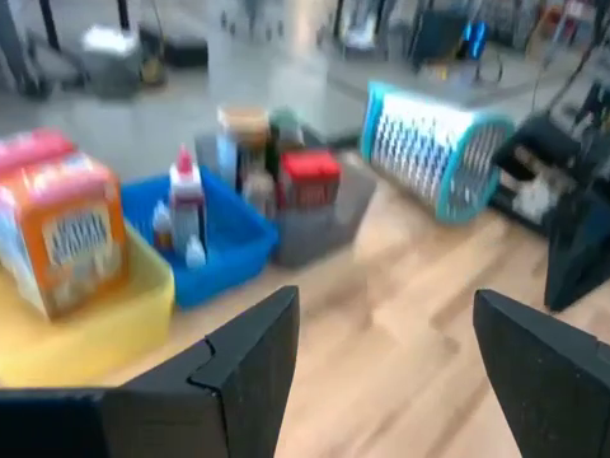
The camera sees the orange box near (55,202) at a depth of 29 centimetres.
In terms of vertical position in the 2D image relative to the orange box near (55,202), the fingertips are further down.
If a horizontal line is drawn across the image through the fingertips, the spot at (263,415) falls below it.
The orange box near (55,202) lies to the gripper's left.
